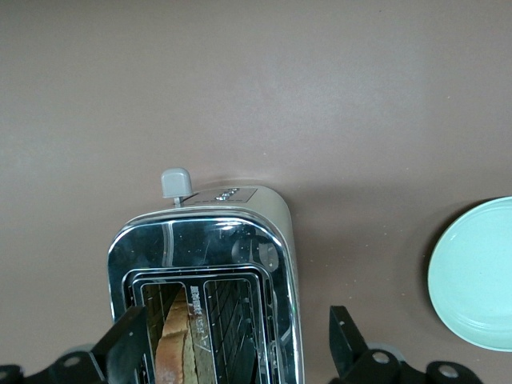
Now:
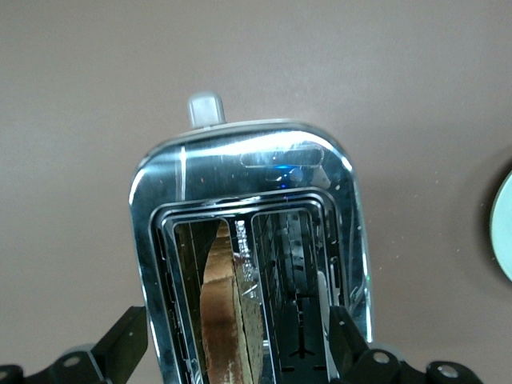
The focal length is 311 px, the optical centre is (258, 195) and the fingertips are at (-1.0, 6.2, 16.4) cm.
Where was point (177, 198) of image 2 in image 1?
[144, 265]
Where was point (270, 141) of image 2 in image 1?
[219, 225]
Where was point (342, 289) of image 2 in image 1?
[274, 342]
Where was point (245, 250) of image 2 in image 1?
[198, 308]
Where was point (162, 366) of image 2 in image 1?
out of view
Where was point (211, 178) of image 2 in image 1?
[172, 252]
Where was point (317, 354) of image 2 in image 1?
out of view
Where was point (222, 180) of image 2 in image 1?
[181, 254]
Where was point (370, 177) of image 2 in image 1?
[327, 227]
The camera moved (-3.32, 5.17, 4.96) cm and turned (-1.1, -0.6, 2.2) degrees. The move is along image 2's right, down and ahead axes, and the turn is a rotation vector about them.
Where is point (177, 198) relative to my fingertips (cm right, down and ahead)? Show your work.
Same point in image 1: (144, 265)
Lens distortion: small
With the camera's turn undone = (144, 265) rotated by (1.1, 0.6, -2.2) degrees = (151, 263)
Shift in y = 263 - 198 = 65 px
Pixels from centre = 263 - 195 = 68 px
Depth = (focal length * move down - pixels from centre * move ahead) / shift = (311 * 5.17 - 68 * 4.96) / 65 = (1607.87 - 337.28) / 65 = 1270.59 / 65 = 19.5 cm
Right of the camera = (x - centre x) * depth / focal length = (177 - 258) * 19.5 / 311 = -5.1 cm
Down from the camera = (y - centre y) * depth / focal length = (198 - 195) * 19.5 / 311 = 0.2 cm
Offset = (right, down, depth) - fingertips = (-5.1, 0.2, 19.5) - (-1.0, 6.2, 16.4) = (-4.1, -6.0, 3.1) cm
Between the fingers? no
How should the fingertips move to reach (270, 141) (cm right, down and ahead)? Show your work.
Same point in image 1: (219, 225)
Lens distortion: small
With the camera's turn undone = (219, 225) rotated by (1.1, 0.6, -2.2) degrees = (223, 220)
Shift in y = 220 - 141 = 79 px
Pixels from centre = 220 - 195 = 25 px
Depth = (focal length * move down - pixels from centre * move ahead) / shift = (311 * 5.17 - 25 * 4.96) / 79 = (1607.87 - 124) / 79 = 1483.87 / 79 = 18.8 cm
Right of the camera = (x - centre x) * depth / focal length = (270 - 258) * 18.8 / 311 = 0.7 cm
Down from the camera = (y - centre y) * depth / focal length = (141 - 195) * 18.8 / 311 = -3.3 cm
Offset = (right, down, depth) - fingertips = (0.7, -3.3, 18.8) - (-1.0, 6.2, 16.4) = (1.7, -9.5, 2.4) cm
Between the fingers? no
